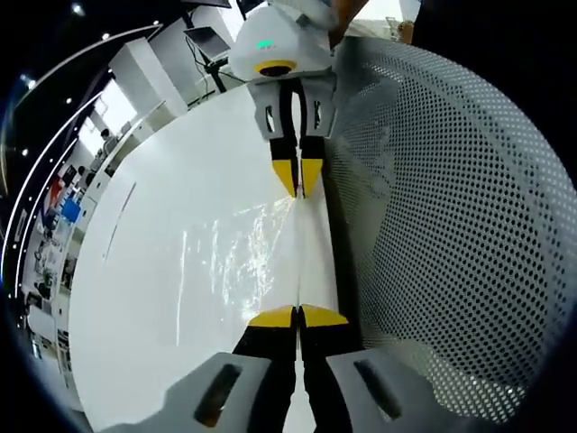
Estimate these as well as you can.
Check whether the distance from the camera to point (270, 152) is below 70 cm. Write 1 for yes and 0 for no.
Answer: 1
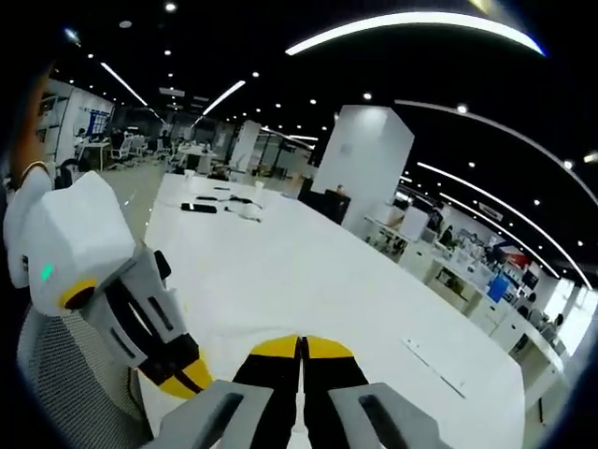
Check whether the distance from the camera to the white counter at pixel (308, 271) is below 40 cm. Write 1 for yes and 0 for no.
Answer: 0
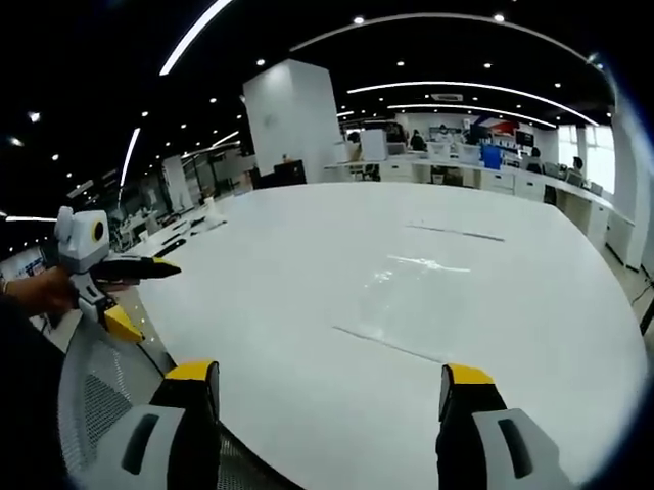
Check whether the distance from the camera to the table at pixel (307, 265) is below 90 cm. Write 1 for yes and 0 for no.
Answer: 1
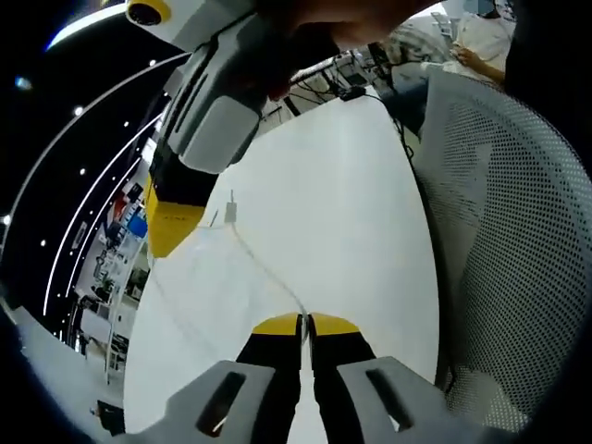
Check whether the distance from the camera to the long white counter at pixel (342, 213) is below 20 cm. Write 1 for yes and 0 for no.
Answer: 0
